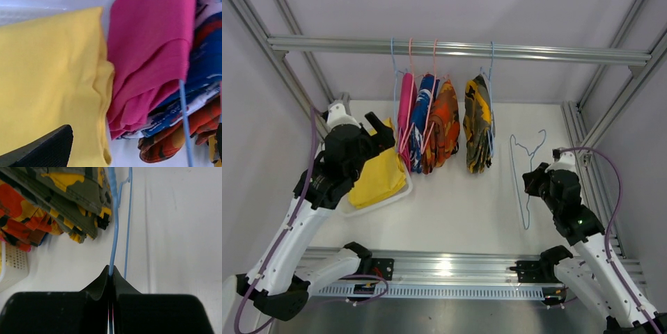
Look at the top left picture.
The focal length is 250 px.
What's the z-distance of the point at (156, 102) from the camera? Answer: I'd estimate 280 mm.
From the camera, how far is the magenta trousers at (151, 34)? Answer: About 312 mm from the camera.
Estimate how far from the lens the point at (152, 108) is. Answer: I'd say 287 mm.
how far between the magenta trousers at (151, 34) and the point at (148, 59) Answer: Close to 36 mm.
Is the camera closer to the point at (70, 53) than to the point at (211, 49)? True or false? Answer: False
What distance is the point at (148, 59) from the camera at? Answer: Somewhere near 298 mm.
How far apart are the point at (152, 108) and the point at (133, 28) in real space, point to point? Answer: Roughly 148 mm in a straight line.
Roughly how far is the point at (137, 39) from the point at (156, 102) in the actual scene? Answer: Just about 112 mm.
